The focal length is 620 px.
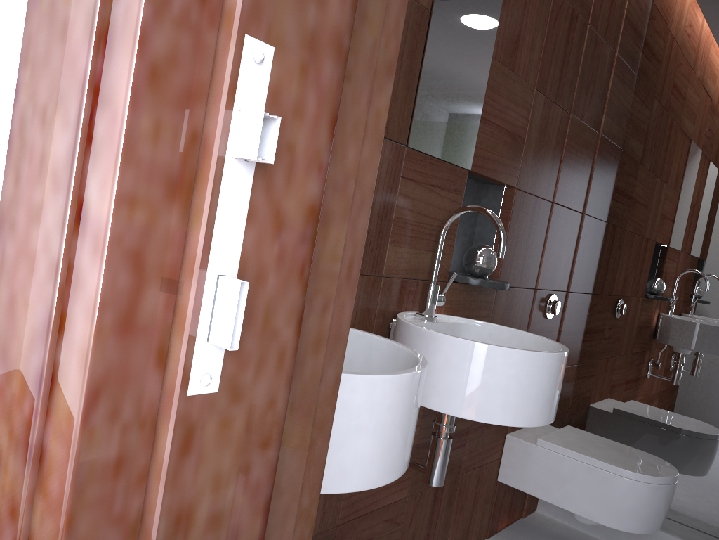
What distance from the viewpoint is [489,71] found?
173 cm

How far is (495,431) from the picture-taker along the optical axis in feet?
7.25

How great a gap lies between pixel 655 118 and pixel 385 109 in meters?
2.64

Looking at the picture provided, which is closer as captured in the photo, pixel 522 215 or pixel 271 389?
pixel 271 389

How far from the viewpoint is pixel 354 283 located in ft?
1.17

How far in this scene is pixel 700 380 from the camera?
246 cm

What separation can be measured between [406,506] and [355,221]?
5.37 ft

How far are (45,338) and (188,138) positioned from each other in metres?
0.09

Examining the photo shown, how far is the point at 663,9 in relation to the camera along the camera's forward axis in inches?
103

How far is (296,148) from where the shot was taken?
258mm

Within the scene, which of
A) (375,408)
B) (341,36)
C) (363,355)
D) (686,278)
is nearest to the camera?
(341,36)

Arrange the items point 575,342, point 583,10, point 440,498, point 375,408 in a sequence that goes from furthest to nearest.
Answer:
point 575,342
point 583,10
point 440,498
point 375,408

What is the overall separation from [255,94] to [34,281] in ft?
0.36

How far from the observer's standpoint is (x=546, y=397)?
1366 mm

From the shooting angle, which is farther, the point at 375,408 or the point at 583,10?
the point at 583,10

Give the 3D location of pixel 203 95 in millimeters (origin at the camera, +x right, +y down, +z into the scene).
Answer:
(-58, -65, 231)

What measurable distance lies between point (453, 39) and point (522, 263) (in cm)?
86

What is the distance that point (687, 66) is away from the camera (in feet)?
8.37

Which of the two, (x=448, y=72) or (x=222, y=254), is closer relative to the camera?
(x=222, y=254)

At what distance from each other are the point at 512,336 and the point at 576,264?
987 mm

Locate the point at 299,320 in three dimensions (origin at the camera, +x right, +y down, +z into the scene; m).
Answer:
(-0.03, 0.02, 0.28)

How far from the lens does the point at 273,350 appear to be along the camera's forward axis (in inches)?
10.6

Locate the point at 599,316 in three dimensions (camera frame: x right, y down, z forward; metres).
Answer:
(1.05, 0.20, 2.71)
